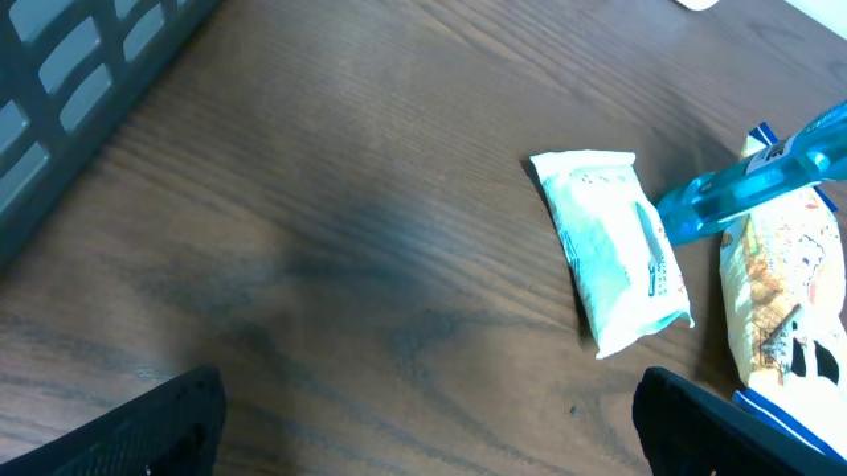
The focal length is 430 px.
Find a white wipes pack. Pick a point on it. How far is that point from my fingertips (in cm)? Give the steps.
Where the fingertips would meet: at (421, 391), depth ~ 9.5 cm
White wipes pack: at (610, 229), depth ~ 23.9 cm
Forward = object depth - fingertip depth = 23.9 - 9.5 = 14.4 cm
Right of the fingertips ~ 10.4 cm
Down from the fingertips ~ -3.9 cm
Straight-line distance = sqrt(forward**2 + right**2 + down**2) = sqrt(14.4**2 + 10.4**2 + (-3.9)**2) = 18.2 cm
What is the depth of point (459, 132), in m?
0.264
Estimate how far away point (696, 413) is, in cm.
7.5
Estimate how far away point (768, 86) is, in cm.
44.0
